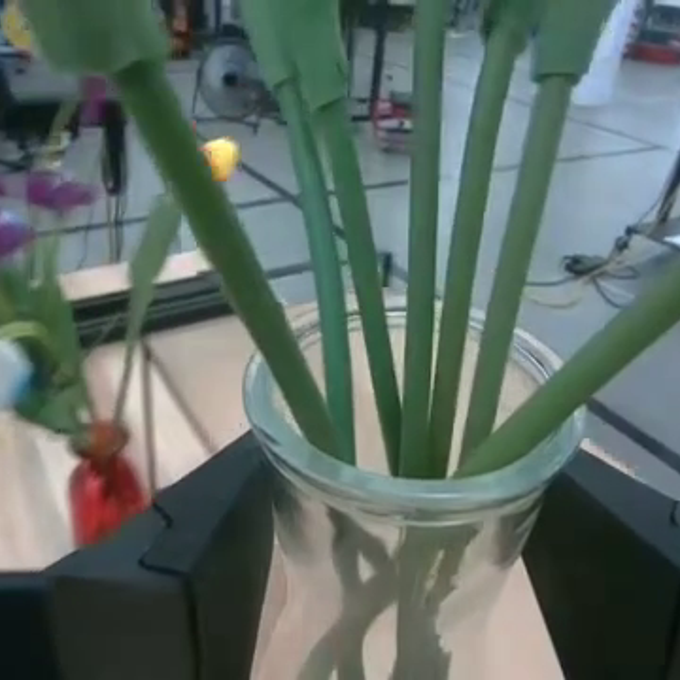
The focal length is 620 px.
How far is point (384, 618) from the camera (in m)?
0.09
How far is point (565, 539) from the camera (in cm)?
8.3
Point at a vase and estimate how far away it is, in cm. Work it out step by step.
Pixel: (108, 492)
Endpoints: (68, 492), (132, 470)
Apparent size = √((132 - 68)² + (492 - 470)²) = 68 px
Real size ≈ 4.6 cm
Distance = focal length × real size / apparent size = 620 × 4.6 / 68 = 41.9 cm
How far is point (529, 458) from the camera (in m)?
0.08
